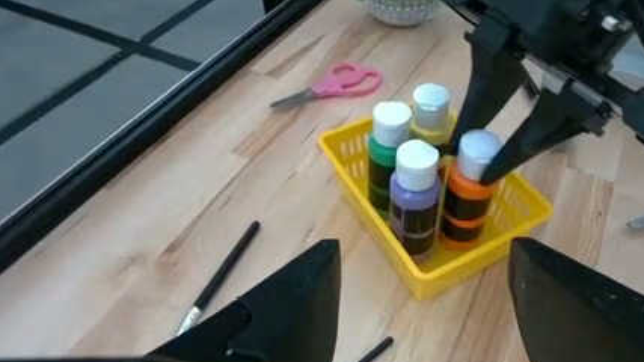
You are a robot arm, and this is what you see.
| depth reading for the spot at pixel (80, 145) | 1.860 m |
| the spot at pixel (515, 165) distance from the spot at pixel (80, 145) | 1.848 m |
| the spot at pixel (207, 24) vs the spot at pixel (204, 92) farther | the spot at pixel (207, 24) |
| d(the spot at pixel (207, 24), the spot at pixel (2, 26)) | 0.976 m |
